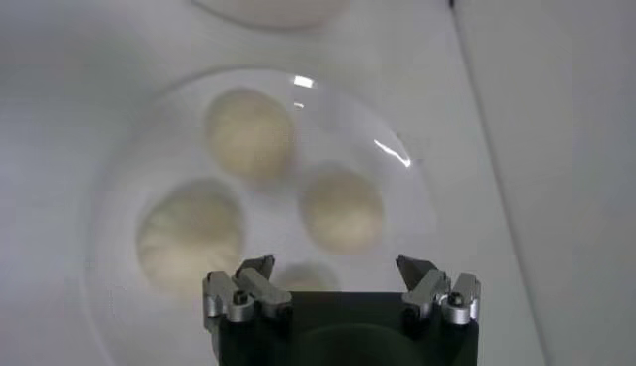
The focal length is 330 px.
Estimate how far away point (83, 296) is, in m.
0.246
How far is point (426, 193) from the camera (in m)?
0.349
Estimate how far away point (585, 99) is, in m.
0.327
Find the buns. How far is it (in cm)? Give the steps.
Pixel: (341, 206)
Endpoints: (313, 182), (373, 242)
Span in pixels = √((373 − 313)² + (242 − 182)²) = 85 px
Actual span ≈ 8.4 cm
Depth = focal length × actual span ÷ span in pixels = 330 × 8.4 ÷ 85 = 32.6 cm
